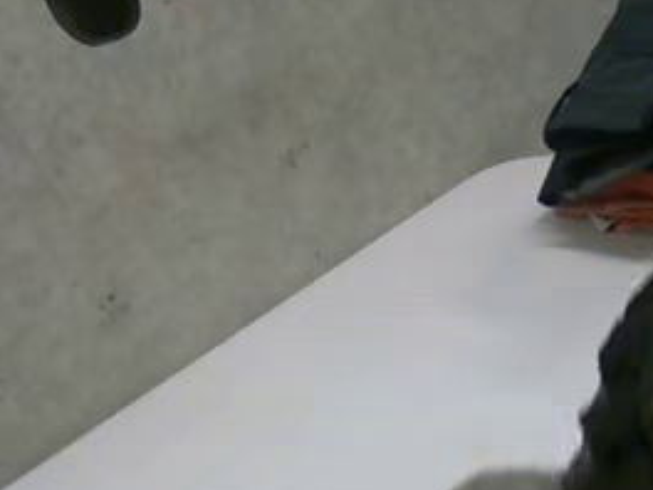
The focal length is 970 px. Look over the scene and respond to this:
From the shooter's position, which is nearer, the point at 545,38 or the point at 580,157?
the point at 580,157

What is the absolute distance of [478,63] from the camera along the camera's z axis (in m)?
1.010

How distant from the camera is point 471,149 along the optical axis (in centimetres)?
100.1

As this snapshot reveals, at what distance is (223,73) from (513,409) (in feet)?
1.381

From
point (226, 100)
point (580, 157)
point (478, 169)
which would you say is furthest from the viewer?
point (478, 169)

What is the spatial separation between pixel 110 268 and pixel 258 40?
0.232 m

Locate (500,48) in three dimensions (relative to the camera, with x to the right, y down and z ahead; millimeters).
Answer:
(188, -212, 1033)

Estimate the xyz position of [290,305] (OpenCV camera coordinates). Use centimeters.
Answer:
(-2.8, 5.1, 83.2)

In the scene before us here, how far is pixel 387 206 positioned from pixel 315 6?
0.195m

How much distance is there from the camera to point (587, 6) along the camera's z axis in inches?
44.47

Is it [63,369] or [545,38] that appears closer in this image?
[63,369]

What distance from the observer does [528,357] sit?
565mm

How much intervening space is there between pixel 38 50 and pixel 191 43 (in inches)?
4.88

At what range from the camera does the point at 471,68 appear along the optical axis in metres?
1.001

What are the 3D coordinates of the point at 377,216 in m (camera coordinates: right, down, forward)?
(0.049, -0.027, 0.919)

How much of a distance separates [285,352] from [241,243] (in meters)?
0.129

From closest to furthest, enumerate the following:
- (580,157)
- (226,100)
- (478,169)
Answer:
(580,157) → (226,100) → (478,169)

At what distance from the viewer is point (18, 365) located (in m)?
0.713

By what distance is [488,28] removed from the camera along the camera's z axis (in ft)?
3.340

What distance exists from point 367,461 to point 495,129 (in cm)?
57.4

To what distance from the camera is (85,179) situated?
2.442 feet

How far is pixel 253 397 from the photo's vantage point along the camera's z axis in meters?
0.676
